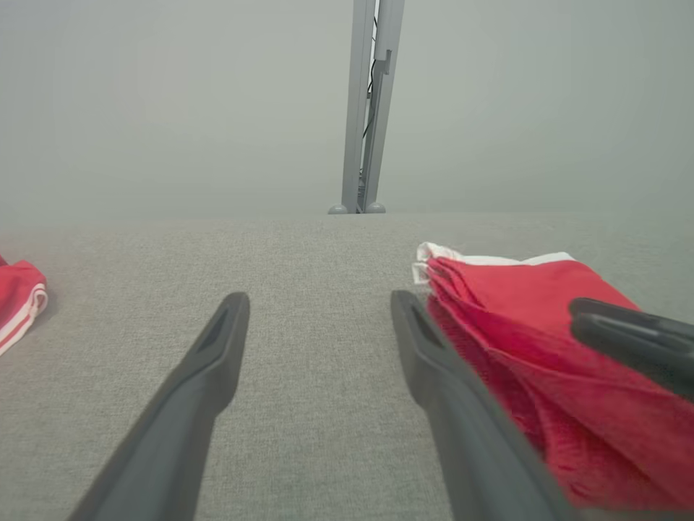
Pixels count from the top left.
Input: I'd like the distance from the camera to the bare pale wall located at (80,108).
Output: Depth: 54.4 cm.
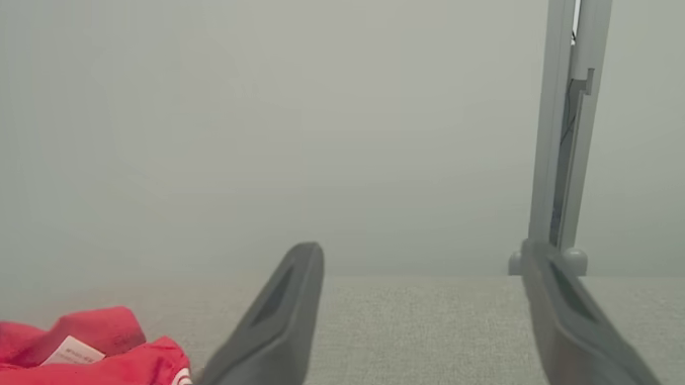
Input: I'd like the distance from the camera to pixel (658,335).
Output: Depth: 32.1 cm.
